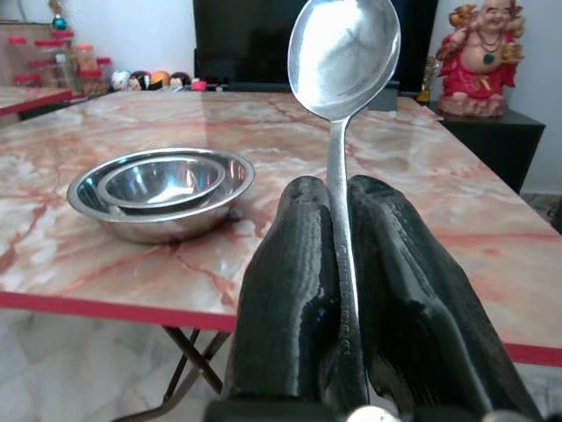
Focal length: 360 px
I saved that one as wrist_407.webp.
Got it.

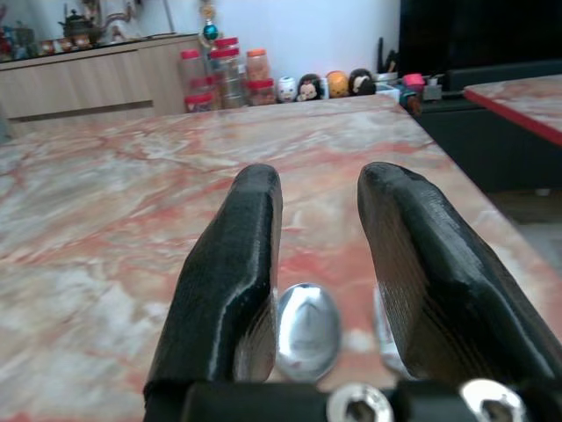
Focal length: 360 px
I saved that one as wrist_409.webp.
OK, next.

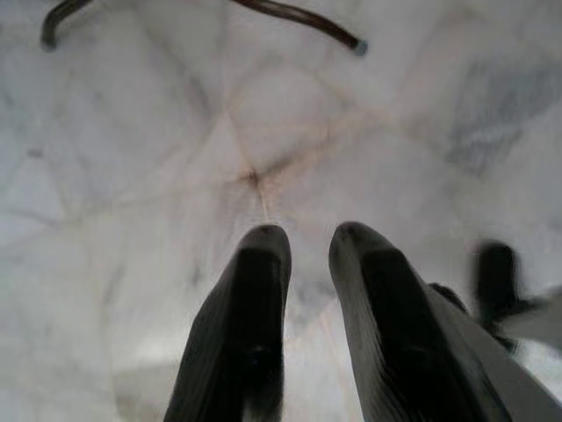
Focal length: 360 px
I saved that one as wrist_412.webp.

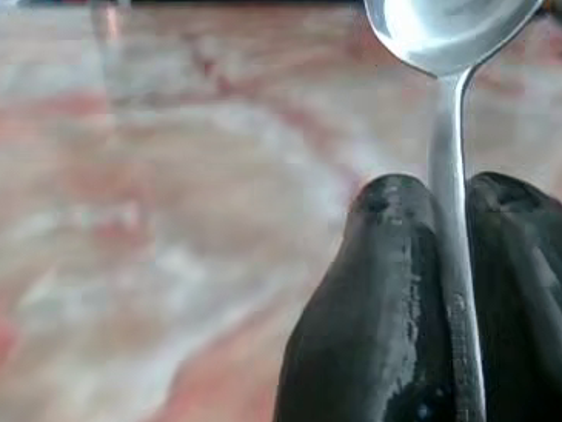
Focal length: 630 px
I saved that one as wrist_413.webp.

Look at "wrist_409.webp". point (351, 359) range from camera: 0.194 m
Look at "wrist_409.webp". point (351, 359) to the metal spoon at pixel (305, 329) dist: 0.029 m
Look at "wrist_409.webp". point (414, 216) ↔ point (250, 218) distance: 0.031 m
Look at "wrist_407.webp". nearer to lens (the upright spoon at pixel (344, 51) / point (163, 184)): The upright spoon at pixel (344, 51)
